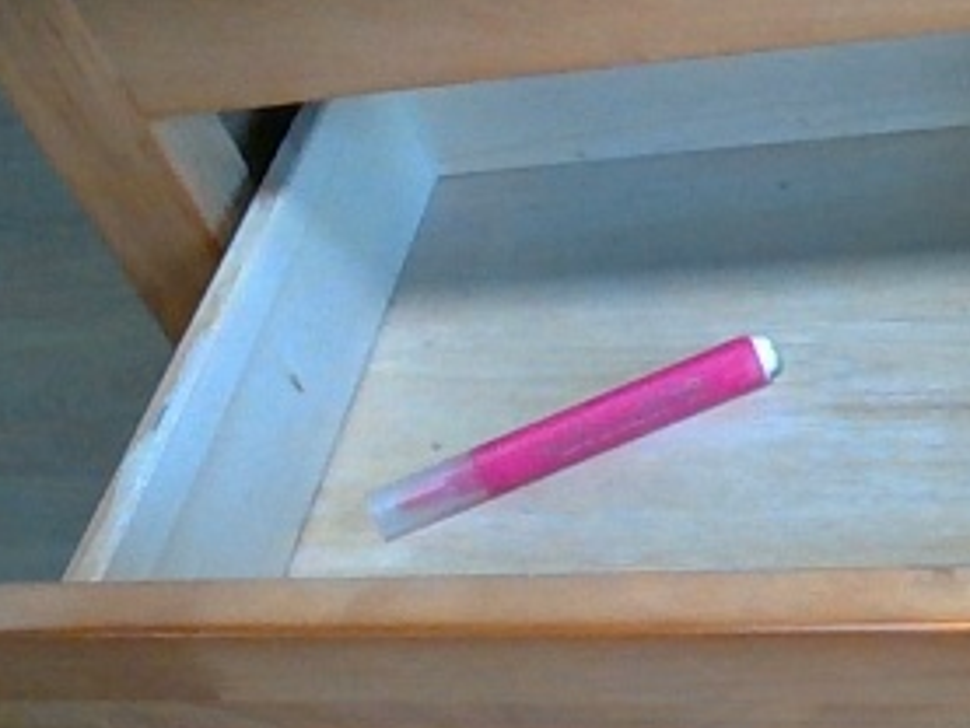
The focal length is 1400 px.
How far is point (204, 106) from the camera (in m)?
0.380
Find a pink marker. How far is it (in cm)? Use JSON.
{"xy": [579, 439], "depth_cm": 42.1}
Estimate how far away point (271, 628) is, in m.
0.265
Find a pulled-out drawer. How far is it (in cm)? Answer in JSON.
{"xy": [737, 596], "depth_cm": 24.7}
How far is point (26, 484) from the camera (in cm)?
94.9
